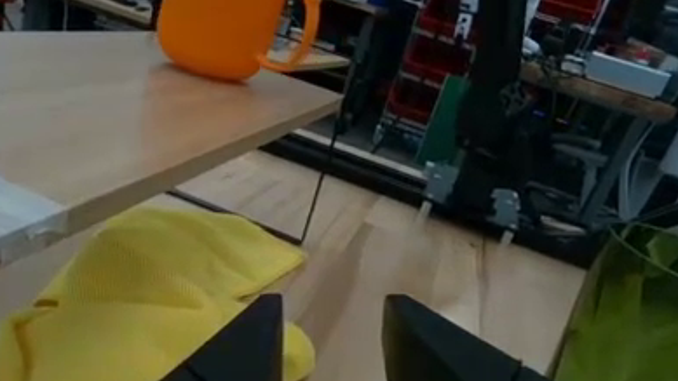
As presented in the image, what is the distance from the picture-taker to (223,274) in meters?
0.441

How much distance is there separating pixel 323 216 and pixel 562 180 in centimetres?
222.7

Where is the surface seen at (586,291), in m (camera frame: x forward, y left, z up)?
(0.319, -0.136, -0.056)

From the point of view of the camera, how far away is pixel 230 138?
0.294 m

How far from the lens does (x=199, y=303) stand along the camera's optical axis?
0.326m

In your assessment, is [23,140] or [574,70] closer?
[23,140]

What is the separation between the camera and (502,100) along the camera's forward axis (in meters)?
0.682

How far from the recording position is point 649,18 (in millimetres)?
3779

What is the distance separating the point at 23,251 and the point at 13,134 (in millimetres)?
81

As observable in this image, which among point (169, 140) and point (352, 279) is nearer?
point (169, 140)

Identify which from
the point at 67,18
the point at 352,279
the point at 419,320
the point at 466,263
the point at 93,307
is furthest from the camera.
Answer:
the point at 67,18

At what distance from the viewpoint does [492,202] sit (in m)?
0.747

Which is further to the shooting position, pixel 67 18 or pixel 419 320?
pixel 67 18

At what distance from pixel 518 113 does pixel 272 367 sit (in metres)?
0.672

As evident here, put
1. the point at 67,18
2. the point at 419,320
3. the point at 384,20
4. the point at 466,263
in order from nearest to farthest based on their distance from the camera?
1. the point at 419,320
2. the point at 466,263
3. the point at 67,18
4. the point at 384,20

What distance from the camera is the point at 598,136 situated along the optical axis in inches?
100.70

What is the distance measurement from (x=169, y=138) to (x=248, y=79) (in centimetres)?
18.9

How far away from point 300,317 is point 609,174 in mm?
2279

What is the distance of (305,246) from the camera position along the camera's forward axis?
541mm

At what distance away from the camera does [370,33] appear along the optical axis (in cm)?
362.0

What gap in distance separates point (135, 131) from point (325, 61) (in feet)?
6.609

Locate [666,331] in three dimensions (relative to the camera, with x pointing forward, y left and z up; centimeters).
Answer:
(27.8, -15.6, -6.8)

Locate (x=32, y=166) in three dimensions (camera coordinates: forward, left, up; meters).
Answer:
(0.197, 0.112, 0.009)
